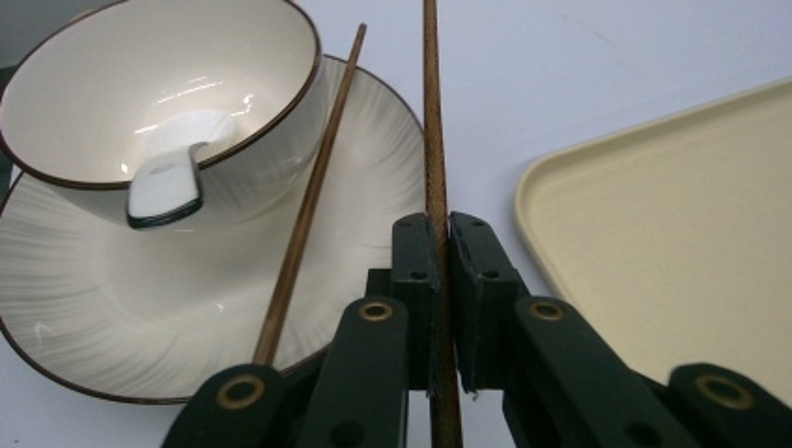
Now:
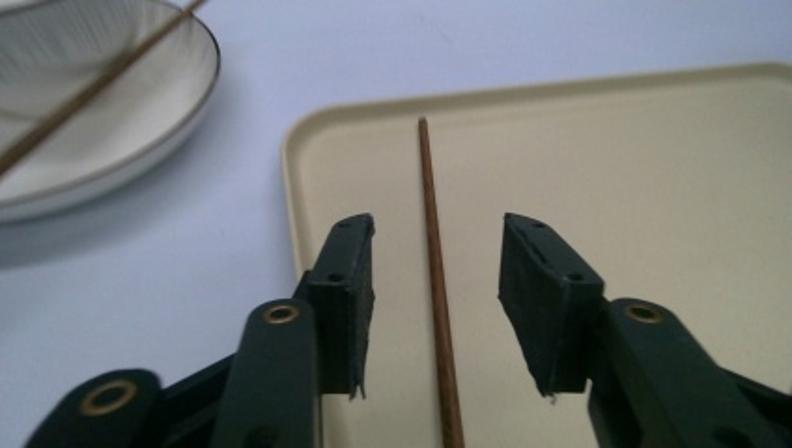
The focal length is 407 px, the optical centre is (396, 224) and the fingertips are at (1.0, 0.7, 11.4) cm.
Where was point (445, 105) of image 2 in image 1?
[640, 138]
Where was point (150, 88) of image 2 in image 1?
[345, 149]
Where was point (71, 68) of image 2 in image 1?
[296, 166]
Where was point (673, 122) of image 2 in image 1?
out of view
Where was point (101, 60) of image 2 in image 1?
[315, 148]
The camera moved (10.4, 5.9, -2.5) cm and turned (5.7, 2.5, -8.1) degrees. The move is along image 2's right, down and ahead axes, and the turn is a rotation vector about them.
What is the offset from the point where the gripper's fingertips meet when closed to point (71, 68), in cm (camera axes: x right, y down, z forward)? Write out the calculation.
In image 1: (296, 166)
Lens distortion: small
Corrected for the turn = (296, 166) rotated by (-5.7, -2.5, 8.1) degrees = (285, 192)
Shift in x = 285 - 71 = 214 px
Pixels from centre = 285 - 396 = -111 px
Depth = (focal length * move right - pixels from centre * move ahead) / shift = (407 * 10.4 - (-111) * (-2.5)) / 214 = (4232.8 - 277.5) / 214 = 3955.3 / 214 = 18.5 cm
Right of the camera ~ -14.9 cm
Down from the camera ~ -7.2 cm
Offset = (right, down, depth) - fingertips = (-14.9, -7.2, 18.5) - (1.0, 0.7, 11.4) = (-15.9, -7.9, 7.1) cm
Is that point where the fingertips would close? no
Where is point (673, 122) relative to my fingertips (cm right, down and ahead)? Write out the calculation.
In image 1: out of view, so can't triangulate
Depth ~ 25.9 cm
Right of the camera ~ 17.8 cm
Down from the camera ~ -6.6 cm
Offset = (right, down, depth) - fingertips = (17.8, -6.6, 25.9) - (1.0, 0.7, 11.4) = (16.8, -7.3, 14.5) cm
Is that point where the fingertips would close? no
